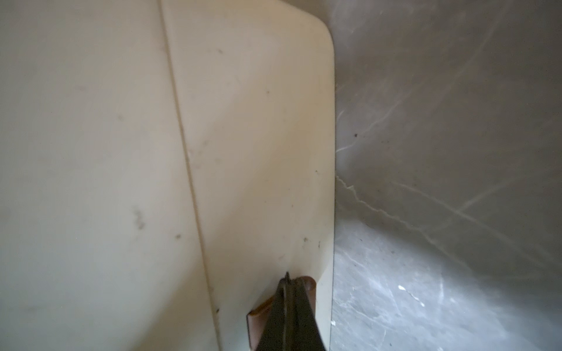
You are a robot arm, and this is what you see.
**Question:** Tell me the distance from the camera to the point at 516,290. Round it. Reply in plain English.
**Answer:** The range from the camera to the point at 516,290 is 0.07 metres.

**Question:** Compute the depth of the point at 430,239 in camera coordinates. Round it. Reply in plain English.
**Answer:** The point at 430,239 has a depth from the camera of 0.08 metres.

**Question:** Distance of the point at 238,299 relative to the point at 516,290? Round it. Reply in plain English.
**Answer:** The segment joining the point at 516,290 and the point at 238,299 has a length of 0.10 metres.

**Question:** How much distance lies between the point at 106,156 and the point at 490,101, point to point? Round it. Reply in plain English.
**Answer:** The segment joining the point at 106,156 and the point at 490,101 has a length of 0.11 metres.

